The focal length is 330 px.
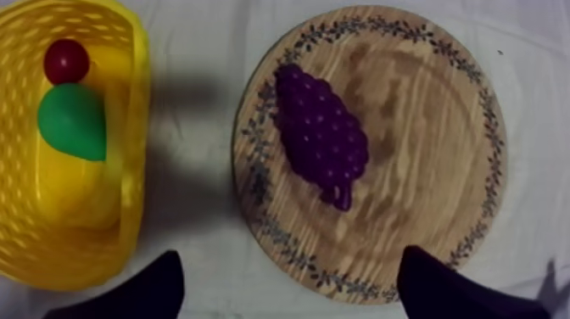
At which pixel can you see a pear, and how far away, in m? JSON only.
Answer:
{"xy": [75, 121], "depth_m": 0.264}

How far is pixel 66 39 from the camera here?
27.0 cm

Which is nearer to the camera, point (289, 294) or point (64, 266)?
point (64, 266)

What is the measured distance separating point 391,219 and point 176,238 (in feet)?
0.748

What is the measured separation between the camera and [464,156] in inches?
13.36

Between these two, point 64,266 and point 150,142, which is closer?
point 64,266

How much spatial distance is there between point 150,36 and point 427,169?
1.087 feet

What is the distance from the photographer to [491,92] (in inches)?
13.20

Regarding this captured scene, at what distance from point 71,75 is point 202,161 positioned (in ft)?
0.562

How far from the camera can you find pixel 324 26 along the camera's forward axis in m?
0.320

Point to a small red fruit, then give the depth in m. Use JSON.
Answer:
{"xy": [66, 62], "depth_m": 0.272}

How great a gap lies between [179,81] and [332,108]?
0.157 metres

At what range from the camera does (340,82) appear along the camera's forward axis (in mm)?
324

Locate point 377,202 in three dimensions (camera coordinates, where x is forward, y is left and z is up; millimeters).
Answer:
(332, -97, -42)

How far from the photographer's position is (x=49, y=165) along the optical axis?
0.300m

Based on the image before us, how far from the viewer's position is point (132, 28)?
0.222 m

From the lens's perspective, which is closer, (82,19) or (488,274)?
(82,19)

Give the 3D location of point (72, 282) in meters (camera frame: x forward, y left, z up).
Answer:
(0.219, 0.178, -0.101)

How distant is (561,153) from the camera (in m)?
0.387
